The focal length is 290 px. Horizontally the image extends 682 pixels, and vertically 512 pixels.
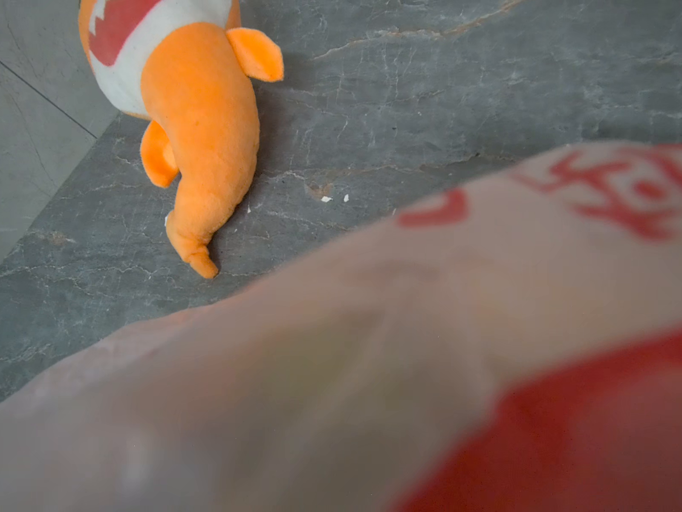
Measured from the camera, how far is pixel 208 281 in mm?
196

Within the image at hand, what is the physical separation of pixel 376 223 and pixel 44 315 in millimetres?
266

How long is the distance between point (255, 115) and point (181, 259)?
109mm

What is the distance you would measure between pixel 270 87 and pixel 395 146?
0.436ft

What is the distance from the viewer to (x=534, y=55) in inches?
7.79

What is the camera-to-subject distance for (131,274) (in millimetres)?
215

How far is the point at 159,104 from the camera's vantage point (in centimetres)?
18.1

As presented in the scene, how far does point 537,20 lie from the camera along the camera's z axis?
0.208 m

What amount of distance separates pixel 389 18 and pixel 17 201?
16.95 inches

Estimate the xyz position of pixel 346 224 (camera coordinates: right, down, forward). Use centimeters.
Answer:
(0.3, -1.9, 18.6)

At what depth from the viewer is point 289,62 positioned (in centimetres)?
26.0

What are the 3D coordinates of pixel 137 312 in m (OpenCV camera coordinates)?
(-0.143, 0.037, 0.201)

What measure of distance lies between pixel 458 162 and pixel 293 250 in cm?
11.8

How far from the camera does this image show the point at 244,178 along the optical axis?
0.193 m

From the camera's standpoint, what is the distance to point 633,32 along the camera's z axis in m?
0.186

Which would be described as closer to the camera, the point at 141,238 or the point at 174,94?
the point at 174,94

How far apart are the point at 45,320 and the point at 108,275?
5.8 cm

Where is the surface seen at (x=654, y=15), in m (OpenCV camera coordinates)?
(0.202, -0.145, 0.186)

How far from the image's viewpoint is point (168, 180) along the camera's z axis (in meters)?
0.216

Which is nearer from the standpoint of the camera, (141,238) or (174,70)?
(174,70)
